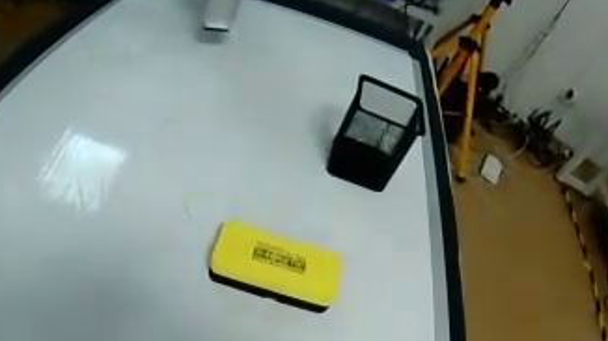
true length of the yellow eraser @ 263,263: 11.0 centimetres
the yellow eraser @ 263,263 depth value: 32.7 centimetres
